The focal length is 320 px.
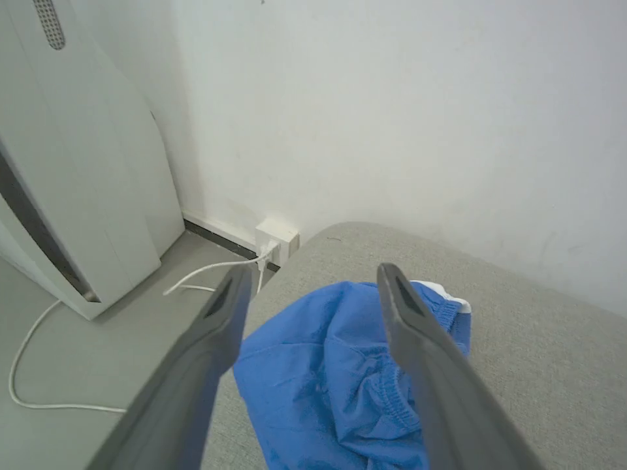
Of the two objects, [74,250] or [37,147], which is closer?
[37,147]

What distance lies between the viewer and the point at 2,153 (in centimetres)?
44.8

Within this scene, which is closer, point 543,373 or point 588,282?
point 543,373

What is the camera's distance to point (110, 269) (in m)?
0.710

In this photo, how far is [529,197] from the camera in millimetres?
447

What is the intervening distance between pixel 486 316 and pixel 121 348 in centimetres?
70.9

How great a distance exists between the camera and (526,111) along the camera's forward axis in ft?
1.280

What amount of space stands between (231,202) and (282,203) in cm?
16.2

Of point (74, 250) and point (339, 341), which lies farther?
point (74, 250)

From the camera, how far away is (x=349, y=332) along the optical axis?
23.2 cm

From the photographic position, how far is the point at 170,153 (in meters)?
0.812

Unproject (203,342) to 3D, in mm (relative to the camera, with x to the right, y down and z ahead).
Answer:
(-26, 25, 76)

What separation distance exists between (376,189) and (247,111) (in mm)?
287

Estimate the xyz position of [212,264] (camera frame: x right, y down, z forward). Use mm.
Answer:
(-269, 80, 868)

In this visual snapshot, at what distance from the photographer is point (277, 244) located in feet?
2.432

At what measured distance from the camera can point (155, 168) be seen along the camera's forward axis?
0.746m

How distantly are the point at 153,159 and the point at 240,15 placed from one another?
1.248 ft

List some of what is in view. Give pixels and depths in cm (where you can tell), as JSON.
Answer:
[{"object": "large white appliance", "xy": [40, 150], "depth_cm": 48.1}, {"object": "white wall", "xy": [465, 118], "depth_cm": 43.2}, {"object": "shorts", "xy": [334, 373], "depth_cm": 21.4}, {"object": "white cable", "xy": [38, 322]}, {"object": "wall socket", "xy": [275, 238], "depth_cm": 73.8}]
